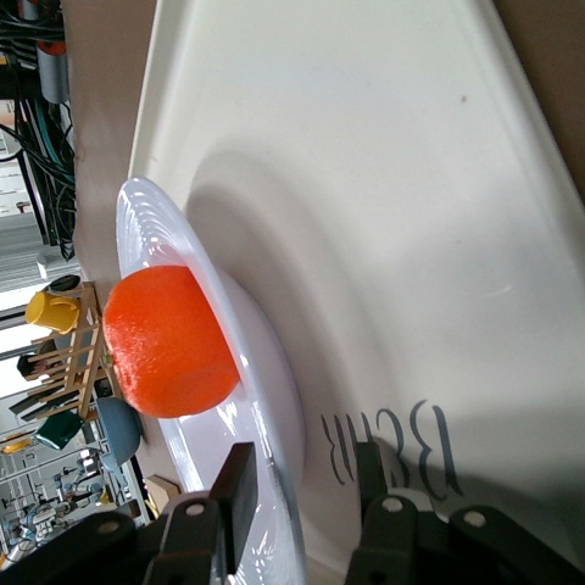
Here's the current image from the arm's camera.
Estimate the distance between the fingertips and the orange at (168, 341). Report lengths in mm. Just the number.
82
